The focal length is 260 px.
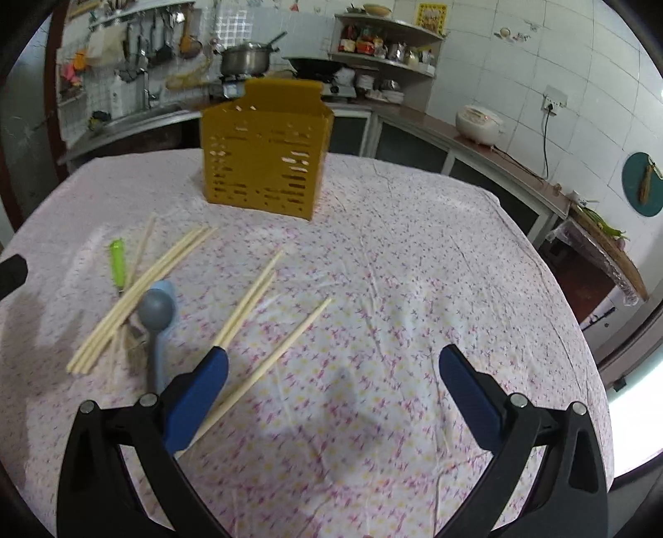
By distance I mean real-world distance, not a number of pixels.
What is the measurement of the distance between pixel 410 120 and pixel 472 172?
414 millimetres

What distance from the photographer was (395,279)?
0.878 feet

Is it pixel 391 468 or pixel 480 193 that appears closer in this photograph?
pixel 391 468

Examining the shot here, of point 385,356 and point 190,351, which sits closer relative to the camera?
point 190,351

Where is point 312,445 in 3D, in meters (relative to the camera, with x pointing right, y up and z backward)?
(-0.014, -0.119, -0.145)

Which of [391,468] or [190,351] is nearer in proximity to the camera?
[391,468]

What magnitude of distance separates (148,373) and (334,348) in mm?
157

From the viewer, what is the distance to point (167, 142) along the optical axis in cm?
79.3

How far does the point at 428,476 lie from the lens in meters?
0.13

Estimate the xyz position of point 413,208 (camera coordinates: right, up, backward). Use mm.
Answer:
(131, 101, -387)

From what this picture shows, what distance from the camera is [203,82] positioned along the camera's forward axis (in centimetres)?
101.0

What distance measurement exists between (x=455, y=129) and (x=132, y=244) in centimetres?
165.8

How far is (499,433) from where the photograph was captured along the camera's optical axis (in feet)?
0.17

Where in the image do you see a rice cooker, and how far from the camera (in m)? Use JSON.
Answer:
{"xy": [478, 120], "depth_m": 0.957}

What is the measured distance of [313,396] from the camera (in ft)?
0.56

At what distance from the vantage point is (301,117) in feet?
0.76

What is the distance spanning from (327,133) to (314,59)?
121.1 cm

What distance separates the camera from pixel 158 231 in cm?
26.0

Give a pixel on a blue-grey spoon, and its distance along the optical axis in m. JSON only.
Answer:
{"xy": [157, 314], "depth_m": 0.180}
